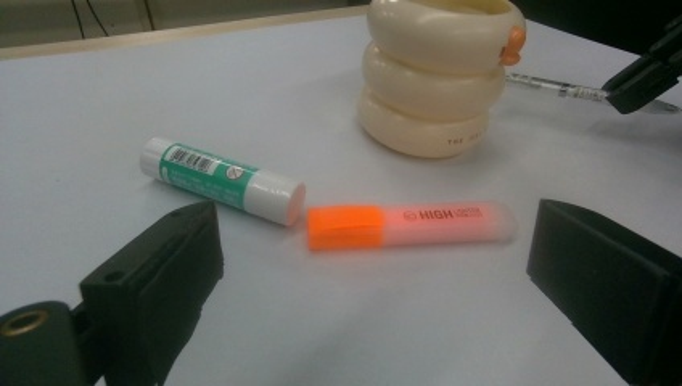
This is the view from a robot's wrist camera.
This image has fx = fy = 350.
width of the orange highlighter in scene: 0.021 m.
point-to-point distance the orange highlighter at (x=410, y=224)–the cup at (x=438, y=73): 0.095 m.
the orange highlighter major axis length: 0.115 m.
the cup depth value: 0.211 m.
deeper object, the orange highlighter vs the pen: The pen.
